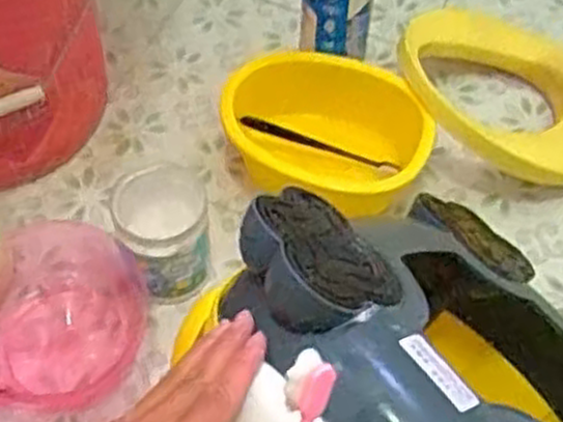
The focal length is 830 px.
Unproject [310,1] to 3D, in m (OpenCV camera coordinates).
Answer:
(0.029, -0.209, 0.828)

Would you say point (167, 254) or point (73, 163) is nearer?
point (167, 254)

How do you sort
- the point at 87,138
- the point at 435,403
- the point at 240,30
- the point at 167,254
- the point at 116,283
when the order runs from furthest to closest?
the point at 240,30 → the point at 87,138 → the point at 116,283 → the point at 167,254 → the point at 435,403

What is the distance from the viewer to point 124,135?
914 mm

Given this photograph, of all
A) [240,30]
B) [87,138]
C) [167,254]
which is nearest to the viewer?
[167,254]

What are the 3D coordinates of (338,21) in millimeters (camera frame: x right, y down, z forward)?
(57, -188, 821)

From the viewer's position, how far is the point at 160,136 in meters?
0.916

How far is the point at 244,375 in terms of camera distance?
434mm

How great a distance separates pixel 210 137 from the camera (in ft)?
3.008

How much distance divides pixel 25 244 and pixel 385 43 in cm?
47.3

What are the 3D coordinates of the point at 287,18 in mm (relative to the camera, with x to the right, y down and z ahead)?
(8, -236, 1018)

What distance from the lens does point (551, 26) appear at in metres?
1.035

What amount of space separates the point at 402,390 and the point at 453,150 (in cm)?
51.0

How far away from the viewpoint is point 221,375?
0.433m

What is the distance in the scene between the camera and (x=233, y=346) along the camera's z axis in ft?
1.470

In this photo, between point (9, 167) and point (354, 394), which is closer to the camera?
point (354, 394)

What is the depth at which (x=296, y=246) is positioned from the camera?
455 mm

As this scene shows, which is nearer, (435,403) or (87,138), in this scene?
(435,403)

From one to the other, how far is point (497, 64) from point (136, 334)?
0.508 m

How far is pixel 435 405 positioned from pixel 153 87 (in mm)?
621

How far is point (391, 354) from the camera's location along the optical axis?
0.446 metres

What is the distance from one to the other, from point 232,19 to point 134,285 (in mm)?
374

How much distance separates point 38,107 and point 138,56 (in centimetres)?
22.6
